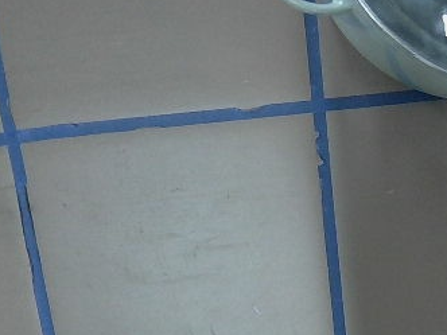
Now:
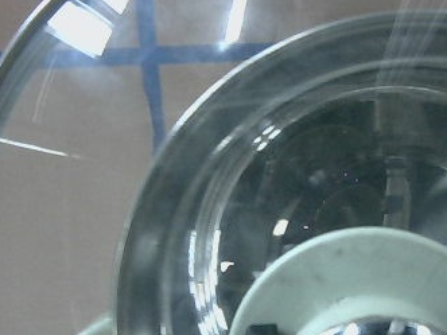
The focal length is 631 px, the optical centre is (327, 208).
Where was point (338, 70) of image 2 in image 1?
out of view
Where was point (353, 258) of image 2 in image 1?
out of view
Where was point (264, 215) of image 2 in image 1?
out of view
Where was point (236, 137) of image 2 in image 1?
out of view
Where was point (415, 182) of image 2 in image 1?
out of view
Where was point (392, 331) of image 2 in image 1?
out of view
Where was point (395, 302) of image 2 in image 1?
out of view
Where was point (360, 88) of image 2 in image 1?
out of view
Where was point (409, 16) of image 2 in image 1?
out of view
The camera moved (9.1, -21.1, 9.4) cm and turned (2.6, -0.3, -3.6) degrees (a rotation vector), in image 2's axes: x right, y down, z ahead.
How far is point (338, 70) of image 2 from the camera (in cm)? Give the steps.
Same point in image 1: out of view, so can't triangulate
Depth by eye ≈ 25.6 cm
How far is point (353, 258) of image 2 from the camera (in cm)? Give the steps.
Same point in image 1: out of view, so can't triangulate
Depth by eye ≈ 14.9 cm
